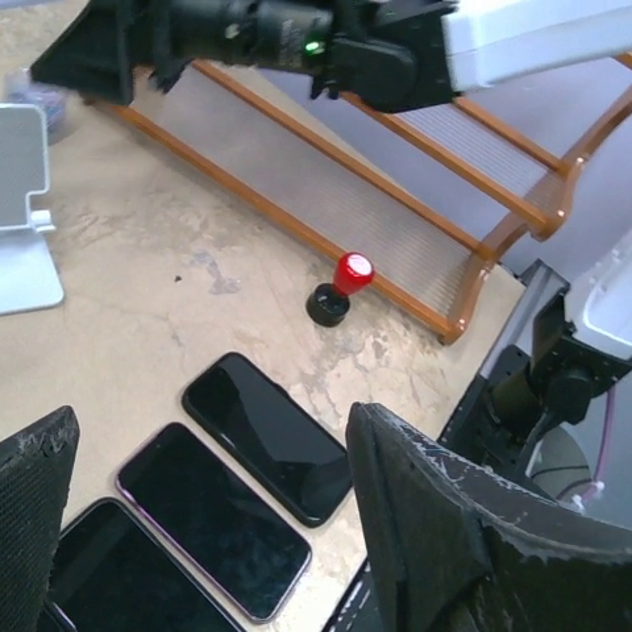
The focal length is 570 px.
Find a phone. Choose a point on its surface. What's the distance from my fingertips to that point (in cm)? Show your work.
Where the fingertips would meet: at (223, 417), depth ≈ 14.8 cm
Phone: at (231, 533), depth ≈ 40.3 cm
Ahead = object depth - fingertip depth = 40.3 - 14.8 = 25.5 cm
Right of the fingertips ≈ -0.8 cm
Down from the fingertips ≈ 12.6 cm
Total distance = √(ahead² + right² + down²) = √(25.5² + (-0.8)² + 12.6²) = 28.5 cm
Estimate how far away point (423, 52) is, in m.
0.344
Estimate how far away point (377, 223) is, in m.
0.696
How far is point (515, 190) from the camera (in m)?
0.575
